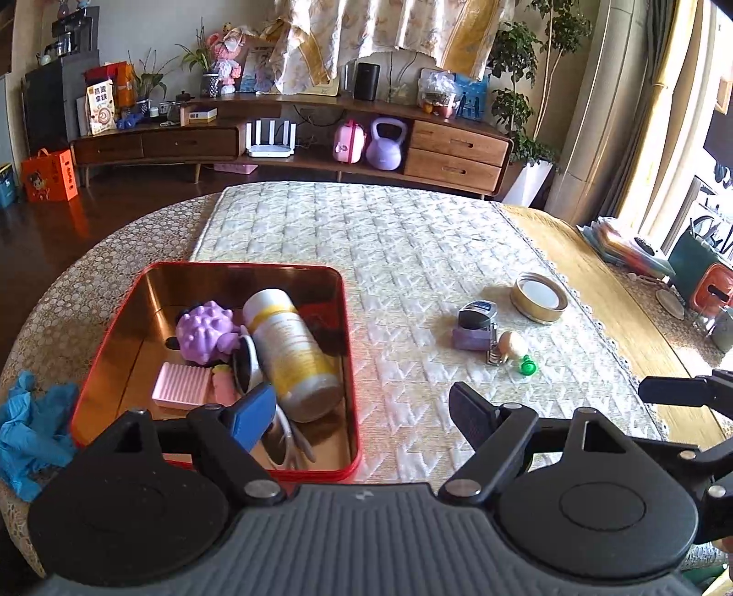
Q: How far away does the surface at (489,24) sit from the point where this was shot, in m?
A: I'd estimate 1.224 metres.
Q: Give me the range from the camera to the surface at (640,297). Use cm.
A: The depth is 49.0 centimetres.
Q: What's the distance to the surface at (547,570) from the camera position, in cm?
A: Approximately 3.5 centimetres.
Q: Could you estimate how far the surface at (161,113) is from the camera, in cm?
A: Around 148.8 centimetres.
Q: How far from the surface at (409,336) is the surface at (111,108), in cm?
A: Straight line: 222.3 centimetres.
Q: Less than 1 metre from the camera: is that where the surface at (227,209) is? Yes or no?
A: Yes.
